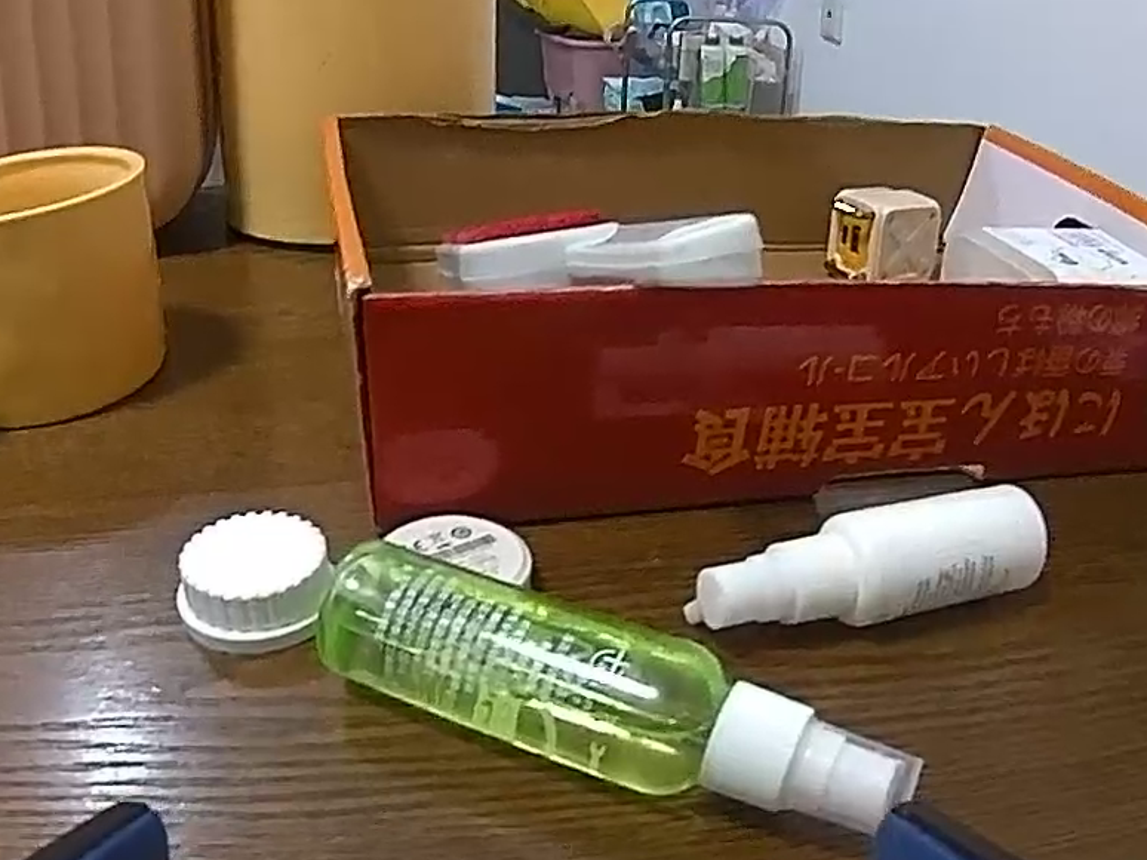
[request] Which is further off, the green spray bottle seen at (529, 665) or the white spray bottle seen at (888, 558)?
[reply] I think the white spray bottle.
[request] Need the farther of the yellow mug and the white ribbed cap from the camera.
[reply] I think the yellow mug.
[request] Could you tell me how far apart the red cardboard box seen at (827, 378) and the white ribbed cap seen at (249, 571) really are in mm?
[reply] Just about 165mm.
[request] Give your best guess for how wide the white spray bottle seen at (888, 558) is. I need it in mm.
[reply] About 29mm across.
